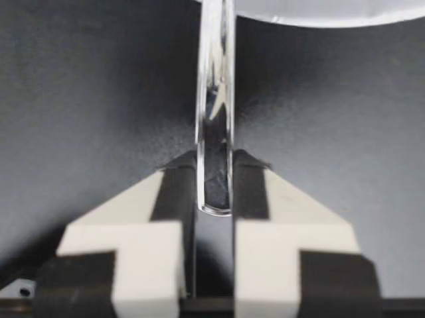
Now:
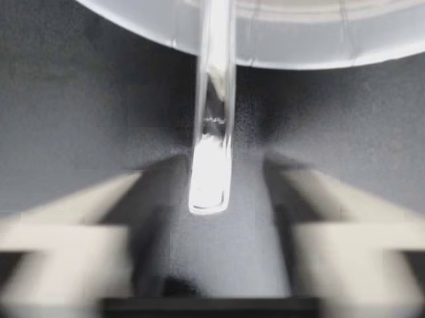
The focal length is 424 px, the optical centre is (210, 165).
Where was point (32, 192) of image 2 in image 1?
[62, 144]
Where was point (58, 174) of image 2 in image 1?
[90, 125]
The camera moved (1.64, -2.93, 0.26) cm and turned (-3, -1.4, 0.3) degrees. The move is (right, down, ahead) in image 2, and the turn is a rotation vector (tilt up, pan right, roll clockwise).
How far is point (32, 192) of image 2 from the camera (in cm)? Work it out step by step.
Match in image 1: (62, 144)
Lens distortion: small
Corrected for the turn = (62, 144) rotated by (3, 1.4, -0.3) degrees = (73, 123)
Shift in y = 123 - 192 = -69 px
Pixels from centre = 123 - 165 = -42 px
Depth = (focal length * move down - pixels from centre * move ahead) / shift = (424 * (-2.93) - (-42) * 0.26) / (-69) = (-1242.32 - (-10.92)) / (-69) = -1231.4 / (-69) = 17.8 cm
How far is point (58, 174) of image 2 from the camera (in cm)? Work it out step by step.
Match in image 1: (90, 125)
Lens distortion: small
Corrected for the turn = (90, 125) rotated by (3, 1.4, -0.3) degrees = (100, 103)
Shift in y = 103 - 174 = -71 px
Pixels from centre = 103 - 165 = -62 px
Depth = (focal length * move down - pixels from centre * move ahead) / shift = (424 * (-2.93) - (-62) * 0.26) / (-71) = (-1242.32 - (-16.12)) / (-71) = -1226.2 / (-71) = 17.3 cm
